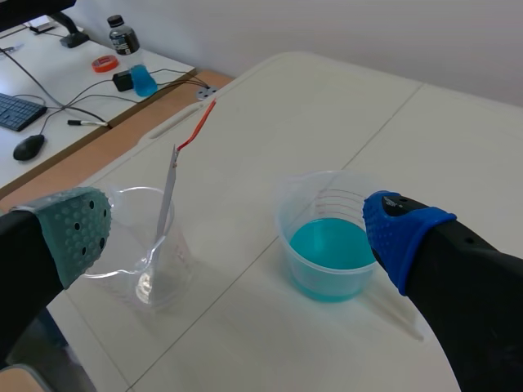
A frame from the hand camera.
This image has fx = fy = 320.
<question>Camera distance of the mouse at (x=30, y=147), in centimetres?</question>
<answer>around 84 cm</answer>
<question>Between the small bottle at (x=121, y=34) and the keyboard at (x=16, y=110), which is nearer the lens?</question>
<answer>the small bottle</answer>
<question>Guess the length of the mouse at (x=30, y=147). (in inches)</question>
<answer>around 4 in</answer>
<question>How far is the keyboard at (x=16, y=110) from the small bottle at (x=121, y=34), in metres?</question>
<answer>around 0.46 m</answer>
